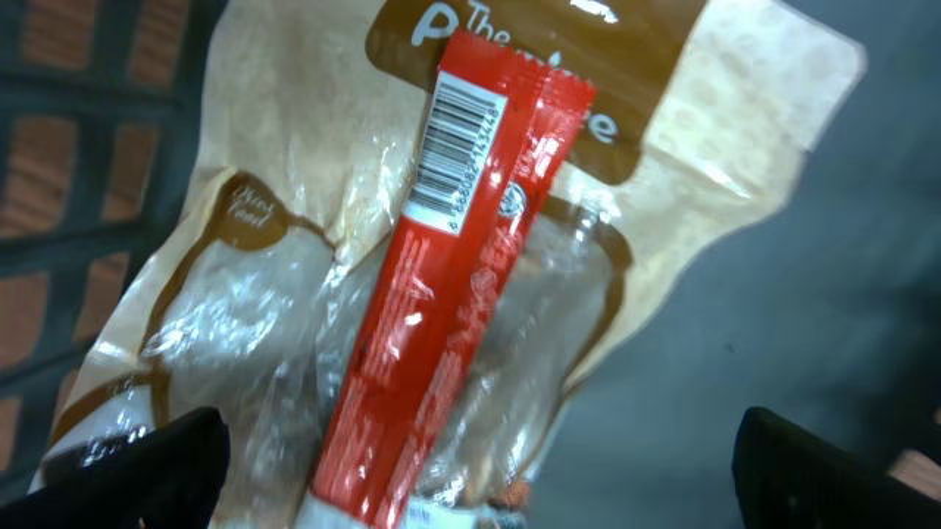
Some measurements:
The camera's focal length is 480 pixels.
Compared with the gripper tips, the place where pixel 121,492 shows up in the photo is lower.
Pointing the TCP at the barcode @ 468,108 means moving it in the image up.
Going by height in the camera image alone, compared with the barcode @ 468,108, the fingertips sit lower.
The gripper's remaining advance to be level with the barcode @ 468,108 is 5.0 centimeters.
